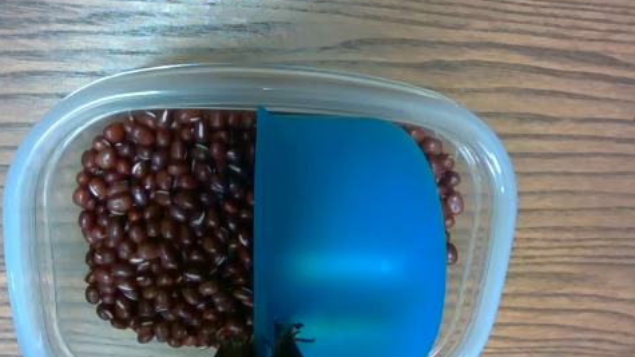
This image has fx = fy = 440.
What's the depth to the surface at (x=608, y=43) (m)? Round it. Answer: 0.23 meters
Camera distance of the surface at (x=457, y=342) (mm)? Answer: 164 millimeters
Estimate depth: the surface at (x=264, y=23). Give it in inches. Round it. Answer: 7 inches
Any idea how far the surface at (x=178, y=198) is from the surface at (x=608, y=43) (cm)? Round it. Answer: 22 centimeters
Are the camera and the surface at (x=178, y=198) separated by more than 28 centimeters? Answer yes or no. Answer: No
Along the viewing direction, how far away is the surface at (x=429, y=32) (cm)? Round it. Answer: 20 centimeters
